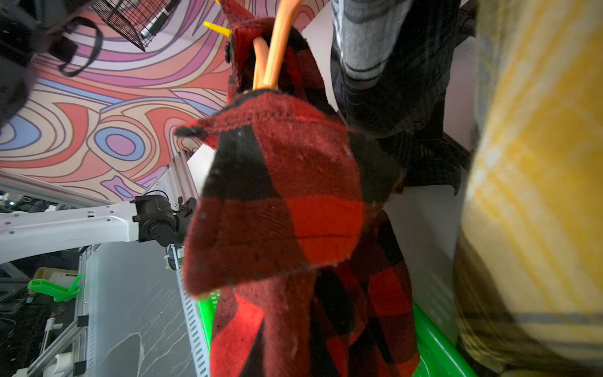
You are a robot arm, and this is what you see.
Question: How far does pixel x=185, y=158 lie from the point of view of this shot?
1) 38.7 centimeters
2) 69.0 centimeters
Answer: 2

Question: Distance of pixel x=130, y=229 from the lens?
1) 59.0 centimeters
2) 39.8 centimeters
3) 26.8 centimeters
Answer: 2

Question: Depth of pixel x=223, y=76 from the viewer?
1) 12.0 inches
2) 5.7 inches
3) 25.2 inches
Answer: 3

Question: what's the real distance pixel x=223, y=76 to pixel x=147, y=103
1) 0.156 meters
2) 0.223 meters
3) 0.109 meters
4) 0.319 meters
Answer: 2

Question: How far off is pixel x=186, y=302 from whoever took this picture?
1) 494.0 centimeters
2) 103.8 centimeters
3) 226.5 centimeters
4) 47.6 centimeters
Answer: 4

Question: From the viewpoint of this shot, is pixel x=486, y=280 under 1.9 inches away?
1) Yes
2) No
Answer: 2

